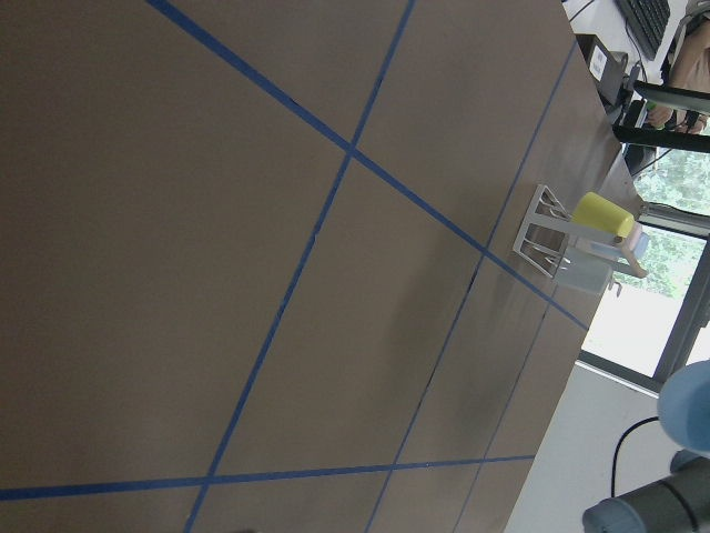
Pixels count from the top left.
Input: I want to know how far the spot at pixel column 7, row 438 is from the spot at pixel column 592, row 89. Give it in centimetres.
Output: Best guess: 106.1 centimeters.
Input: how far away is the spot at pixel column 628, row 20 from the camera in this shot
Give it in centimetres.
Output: The spot at pixel column 628, row 20 sits about 127.5 centimeters away.
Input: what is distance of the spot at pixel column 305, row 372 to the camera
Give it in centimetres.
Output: Estimated at 62.8 centimeters.
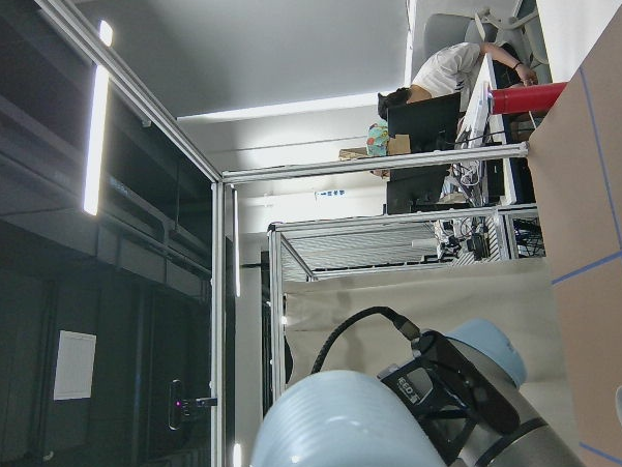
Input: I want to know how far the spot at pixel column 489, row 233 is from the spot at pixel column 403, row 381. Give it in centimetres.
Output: Best guess: 178.1 centimeters.
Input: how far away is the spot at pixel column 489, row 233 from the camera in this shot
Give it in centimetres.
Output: The spot at pixel column 489, row 233 sits about 203.2 centimeters away.
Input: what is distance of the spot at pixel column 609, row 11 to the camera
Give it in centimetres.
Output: Estimated at 103.8 centimeters.
